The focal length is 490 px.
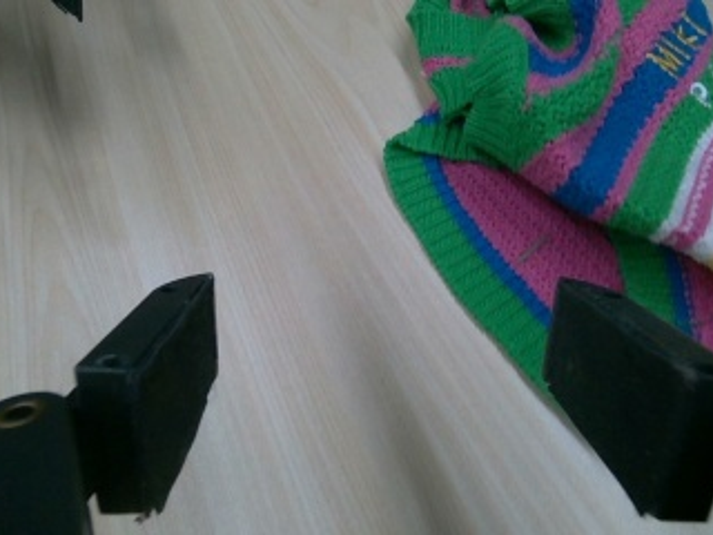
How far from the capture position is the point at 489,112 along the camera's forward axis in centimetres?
18.5

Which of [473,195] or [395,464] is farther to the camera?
[473,195]

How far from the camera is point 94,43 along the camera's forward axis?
0.264m

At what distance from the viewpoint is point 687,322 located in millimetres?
171

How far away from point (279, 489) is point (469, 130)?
15.5 cm

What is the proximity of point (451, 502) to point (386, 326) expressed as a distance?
2.52 inches

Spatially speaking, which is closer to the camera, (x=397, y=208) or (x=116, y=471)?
(x=116, y=471)

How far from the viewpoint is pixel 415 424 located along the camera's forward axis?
0.565 ft

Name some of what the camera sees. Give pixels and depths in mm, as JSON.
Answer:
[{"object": "garment", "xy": [584, 168], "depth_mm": 165}]

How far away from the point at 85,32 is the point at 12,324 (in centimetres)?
17.3

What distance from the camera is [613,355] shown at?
3.24 inches

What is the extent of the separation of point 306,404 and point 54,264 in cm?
13.3

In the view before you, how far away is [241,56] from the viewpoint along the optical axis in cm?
24.9

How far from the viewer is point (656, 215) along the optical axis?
0.155 m

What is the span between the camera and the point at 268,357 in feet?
0.611

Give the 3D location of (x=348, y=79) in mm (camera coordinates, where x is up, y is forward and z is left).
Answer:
(91, 235, 4)

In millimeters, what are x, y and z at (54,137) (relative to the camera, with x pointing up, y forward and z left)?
(67, 241, 156)
